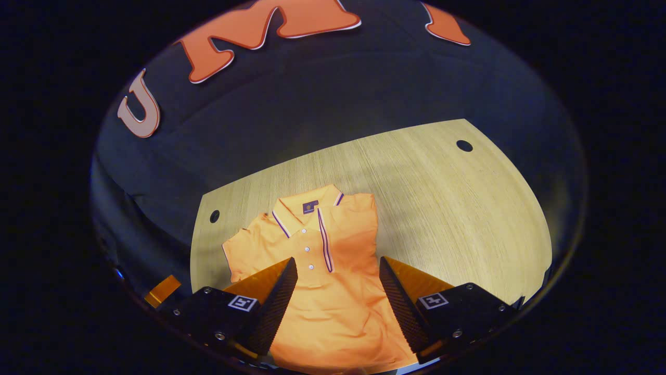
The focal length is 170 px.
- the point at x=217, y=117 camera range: 29 centimeters.
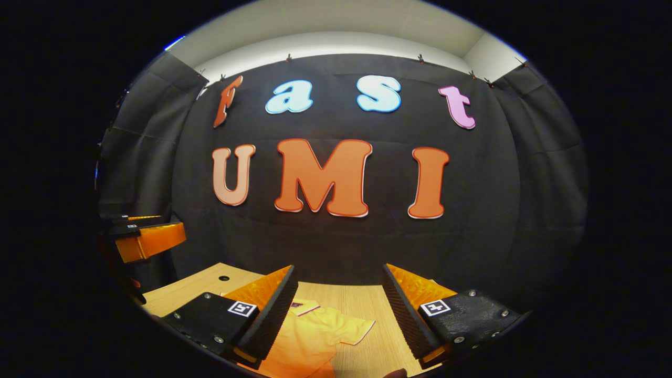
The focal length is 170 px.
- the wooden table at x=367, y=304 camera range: 47 centimeters.
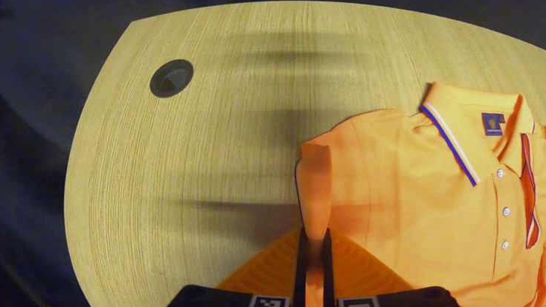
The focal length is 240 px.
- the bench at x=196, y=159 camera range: 23 centimeters.
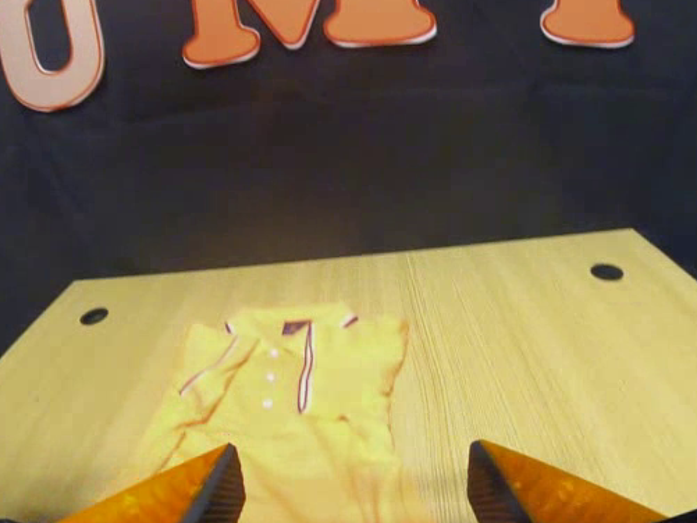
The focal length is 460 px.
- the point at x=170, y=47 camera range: 53 centimeters.
